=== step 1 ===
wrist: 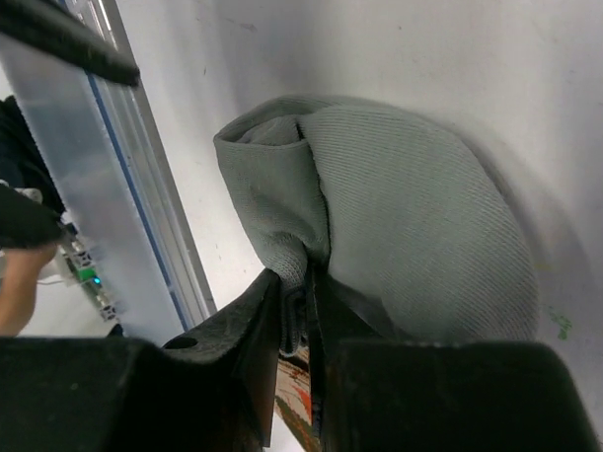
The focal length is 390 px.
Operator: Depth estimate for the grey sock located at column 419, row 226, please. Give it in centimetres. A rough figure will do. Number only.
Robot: 9
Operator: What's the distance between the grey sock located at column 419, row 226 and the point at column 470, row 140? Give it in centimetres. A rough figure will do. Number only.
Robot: 2
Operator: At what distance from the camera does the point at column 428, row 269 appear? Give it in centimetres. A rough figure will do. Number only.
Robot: 9
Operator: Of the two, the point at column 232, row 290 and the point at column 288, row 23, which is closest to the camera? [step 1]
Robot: point at column 288, row 23
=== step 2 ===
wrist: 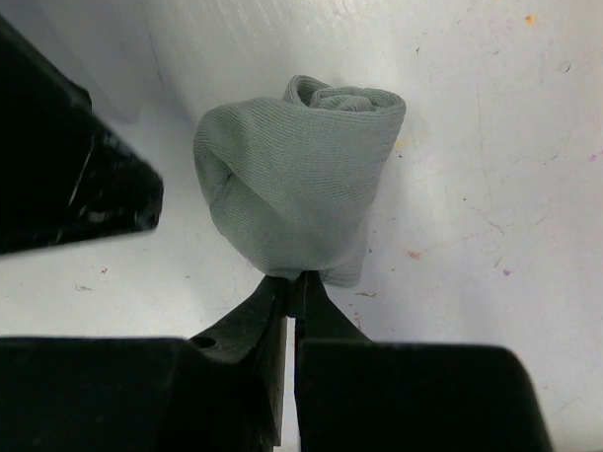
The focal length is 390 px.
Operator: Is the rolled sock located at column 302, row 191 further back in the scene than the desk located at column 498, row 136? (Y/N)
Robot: N
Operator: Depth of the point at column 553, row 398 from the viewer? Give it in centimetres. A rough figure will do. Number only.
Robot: 19
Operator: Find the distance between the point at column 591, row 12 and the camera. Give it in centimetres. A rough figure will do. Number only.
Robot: 13
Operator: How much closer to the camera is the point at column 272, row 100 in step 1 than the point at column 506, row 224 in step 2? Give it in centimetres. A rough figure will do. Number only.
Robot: 4
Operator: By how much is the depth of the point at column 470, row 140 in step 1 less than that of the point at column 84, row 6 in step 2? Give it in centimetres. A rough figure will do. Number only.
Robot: 4
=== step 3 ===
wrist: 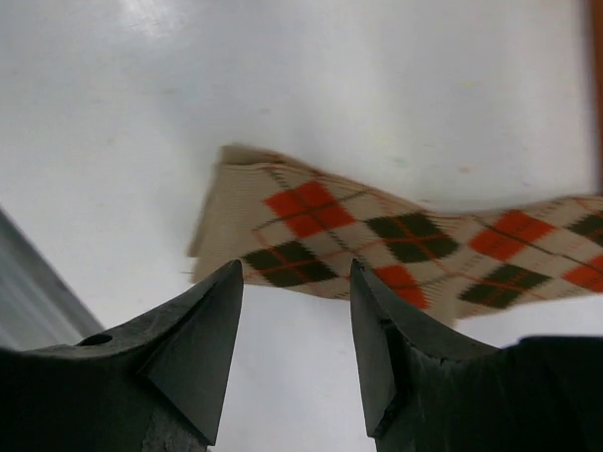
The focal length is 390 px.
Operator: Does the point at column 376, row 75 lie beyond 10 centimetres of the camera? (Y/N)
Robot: Y
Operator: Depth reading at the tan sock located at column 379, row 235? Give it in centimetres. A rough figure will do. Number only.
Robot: 23
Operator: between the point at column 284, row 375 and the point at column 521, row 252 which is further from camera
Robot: point at column 284, row 375
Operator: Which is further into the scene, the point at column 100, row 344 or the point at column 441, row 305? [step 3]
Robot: point at column 441, row 305
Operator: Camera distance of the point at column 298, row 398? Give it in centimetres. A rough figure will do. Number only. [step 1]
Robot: 21
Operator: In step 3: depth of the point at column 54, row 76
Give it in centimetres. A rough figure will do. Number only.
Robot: 19
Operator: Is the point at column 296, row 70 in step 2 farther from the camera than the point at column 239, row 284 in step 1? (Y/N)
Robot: N
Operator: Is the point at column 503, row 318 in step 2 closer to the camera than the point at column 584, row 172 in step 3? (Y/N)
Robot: Y
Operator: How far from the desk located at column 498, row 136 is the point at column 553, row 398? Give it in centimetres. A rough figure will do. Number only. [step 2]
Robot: 14
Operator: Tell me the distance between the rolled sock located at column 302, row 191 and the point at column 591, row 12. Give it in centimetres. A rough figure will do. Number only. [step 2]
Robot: 12
